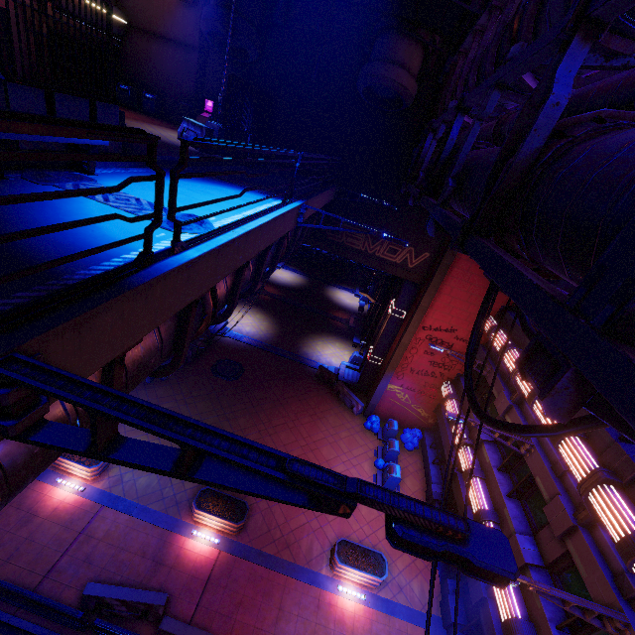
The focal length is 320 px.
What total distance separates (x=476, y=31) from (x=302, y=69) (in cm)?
971

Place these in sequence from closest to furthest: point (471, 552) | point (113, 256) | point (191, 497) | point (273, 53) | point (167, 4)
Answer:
point (471, 552), point (113, 256), point (191, 497), point (273, 53), point (167, 4)

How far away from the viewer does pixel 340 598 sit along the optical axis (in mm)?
12297

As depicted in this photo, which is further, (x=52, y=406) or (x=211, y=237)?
(x=211, y=237)

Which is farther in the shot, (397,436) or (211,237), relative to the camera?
(397,436)

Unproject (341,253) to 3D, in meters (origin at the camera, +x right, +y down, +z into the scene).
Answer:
(1.43, -3.77, 18.70)

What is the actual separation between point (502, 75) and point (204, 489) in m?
15.9

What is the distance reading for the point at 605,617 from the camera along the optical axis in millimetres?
7301

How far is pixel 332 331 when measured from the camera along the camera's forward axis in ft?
97.6

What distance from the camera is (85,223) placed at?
242 centimetres

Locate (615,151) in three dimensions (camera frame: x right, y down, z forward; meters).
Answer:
(2.22, -1.24, 2.37)

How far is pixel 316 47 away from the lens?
15.4 meters

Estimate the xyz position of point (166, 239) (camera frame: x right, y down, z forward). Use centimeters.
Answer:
(-211, -109, 443)

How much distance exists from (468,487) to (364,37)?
61.8ft

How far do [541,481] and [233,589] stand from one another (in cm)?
1144

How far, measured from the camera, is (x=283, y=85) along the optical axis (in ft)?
53.1

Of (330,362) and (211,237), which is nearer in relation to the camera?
(211,237)

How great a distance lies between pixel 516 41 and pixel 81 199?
789 cm

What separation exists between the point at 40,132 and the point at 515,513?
1526 centimetres

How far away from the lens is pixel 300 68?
15812 mm

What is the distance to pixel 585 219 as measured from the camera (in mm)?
2303

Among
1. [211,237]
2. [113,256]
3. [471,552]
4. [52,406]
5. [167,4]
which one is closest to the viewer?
[471,552]

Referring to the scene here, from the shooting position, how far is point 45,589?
33.4 feet
